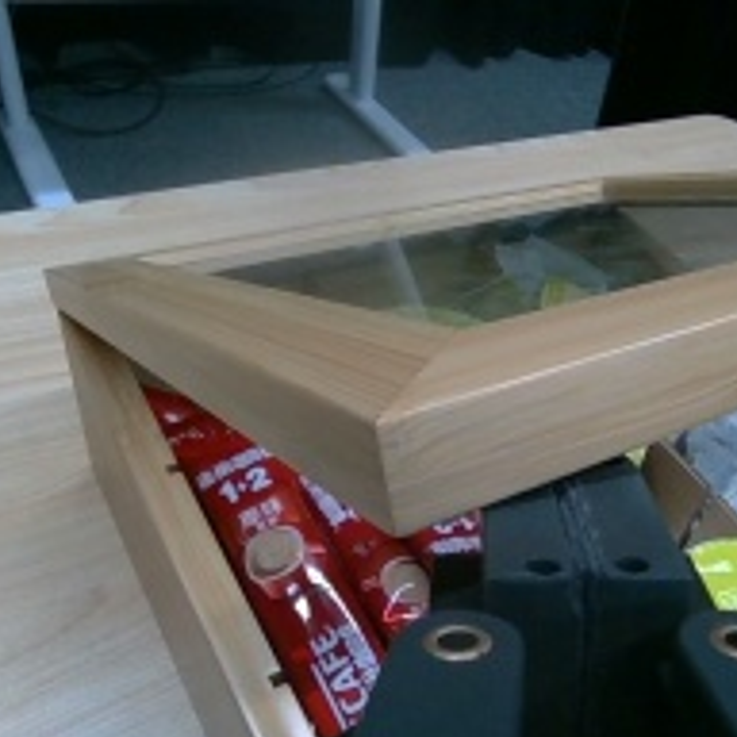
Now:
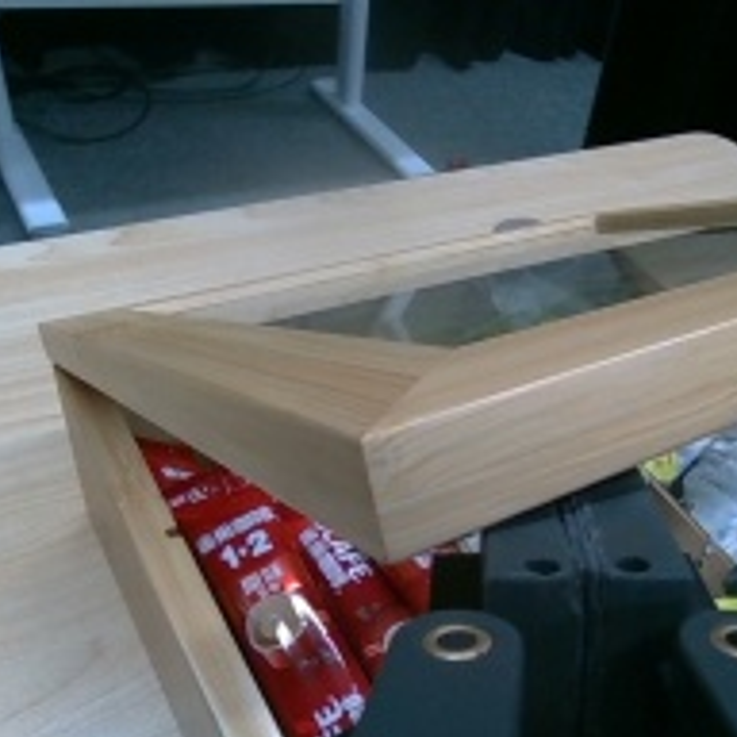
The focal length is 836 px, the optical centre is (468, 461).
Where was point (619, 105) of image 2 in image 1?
[629, 91]
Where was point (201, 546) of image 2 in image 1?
[201, 482]
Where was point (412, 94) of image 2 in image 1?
[424, 90]
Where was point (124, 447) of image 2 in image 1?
[128, 389]
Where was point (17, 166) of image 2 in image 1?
[30, 156]
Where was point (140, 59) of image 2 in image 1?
[154, 54]
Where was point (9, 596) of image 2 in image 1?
[13, 544]
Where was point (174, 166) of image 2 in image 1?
[187, 160]
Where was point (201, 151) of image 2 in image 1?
[214, 145]
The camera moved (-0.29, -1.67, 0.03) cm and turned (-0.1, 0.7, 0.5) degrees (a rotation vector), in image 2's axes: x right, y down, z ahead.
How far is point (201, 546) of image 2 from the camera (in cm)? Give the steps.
In image 1: (201, 482)
Lens distortion: small
Without the rotation = (201, 482) rotated by (0.1, -0.7, -0.5) degrees = (190, 483)
Shift in y = 483 - 546 = -63 px
Pixels from centre = 483 - 461 = 22 px
Depth = (focal length * move down - pixels from centre * move ahead) / shift = (836 * (-1.67) - 22 * 0.03) / (-63) = (-1396.12 - 0.66) / (-63) = -1396.78 / (-63) = 22.2 cm
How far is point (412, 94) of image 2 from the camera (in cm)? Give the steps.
In image 1: (424, 90)
Lens distortion: small
Without the rotation = (424, 90) rotated by (0.1, -0.7, -0.5) degrees = (410, 88)
Shift in y = 88 - 94 = -6 px, too small to triangulate
Estimated depth ≈ 221.2 cm
